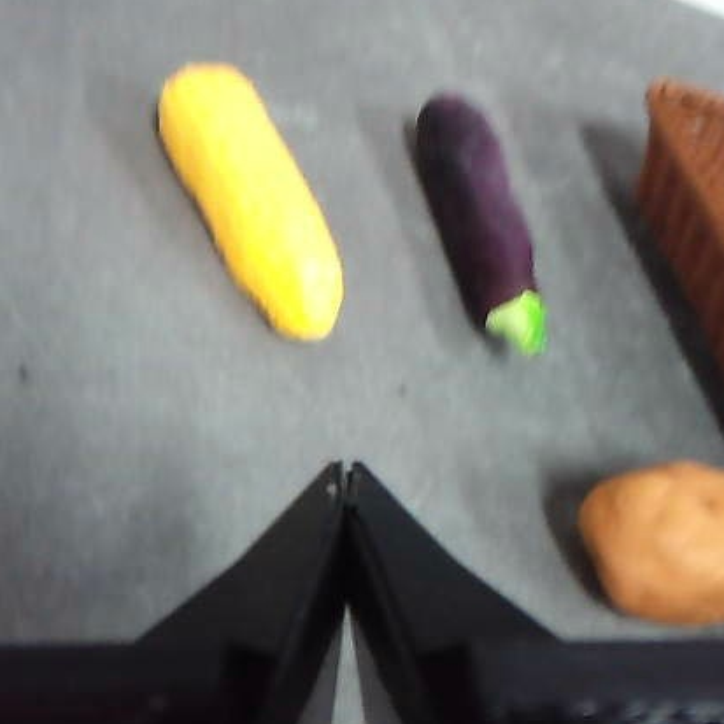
open gripper how much for the eggplant? Don't use digits.
forty-two millimetres
